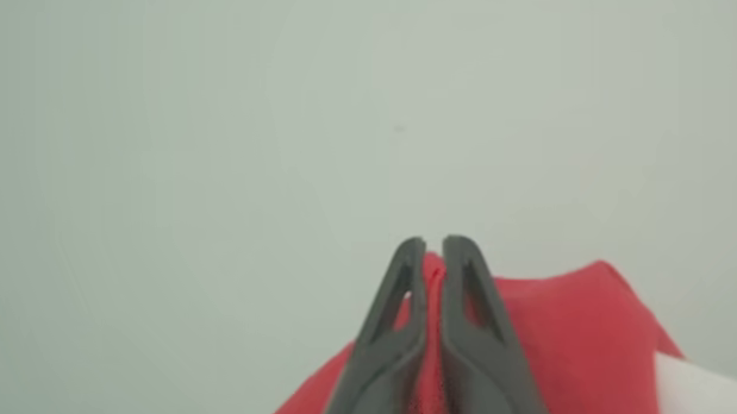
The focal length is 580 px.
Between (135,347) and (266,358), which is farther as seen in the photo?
(135,347)

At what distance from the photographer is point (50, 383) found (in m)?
0.603

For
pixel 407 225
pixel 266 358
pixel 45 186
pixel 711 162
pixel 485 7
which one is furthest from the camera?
pixel 45 186

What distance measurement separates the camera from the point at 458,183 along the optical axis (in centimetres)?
40.7

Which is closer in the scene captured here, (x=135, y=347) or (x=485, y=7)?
(x=485, y=7)

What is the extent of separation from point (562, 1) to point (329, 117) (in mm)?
180

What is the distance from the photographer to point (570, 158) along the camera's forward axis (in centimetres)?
37.4

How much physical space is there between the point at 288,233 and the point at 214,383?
16.7 cm

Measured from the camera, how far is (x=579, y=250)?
0.383 meters

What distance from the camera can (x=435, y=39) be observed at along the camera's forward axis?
0.394 metres

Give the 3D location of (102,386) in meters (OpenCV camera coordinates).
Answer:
(-0.256, 0.175, 0.577)

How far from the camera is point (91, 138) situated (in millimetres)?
520

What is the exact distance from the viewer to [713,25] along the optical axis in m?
0.328

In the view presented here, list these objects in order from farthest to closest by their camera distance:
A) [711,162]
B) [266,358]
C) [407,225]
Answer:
[266,358] > [407,225] > [711,162]

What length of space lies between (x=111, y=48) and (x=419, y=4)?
26.2 centimetres

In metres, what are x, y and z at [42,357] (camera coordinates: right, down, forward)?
(-0.325, 0.152, 0.600)

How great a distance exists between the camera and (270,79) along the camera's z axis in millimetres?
446

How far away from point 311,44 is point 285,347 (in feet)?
0.808

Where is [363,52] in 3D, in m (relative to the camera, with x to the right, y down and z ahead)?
(-0.001, -0.109, 0.415)

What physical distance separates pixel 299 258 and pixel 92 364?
0.863ft

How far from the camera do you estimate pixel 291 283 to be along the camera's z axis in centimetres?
47.5

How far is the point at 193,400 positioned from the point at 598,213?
0.396 m

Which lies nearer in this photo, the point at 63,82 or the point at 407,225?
the point at 407,225
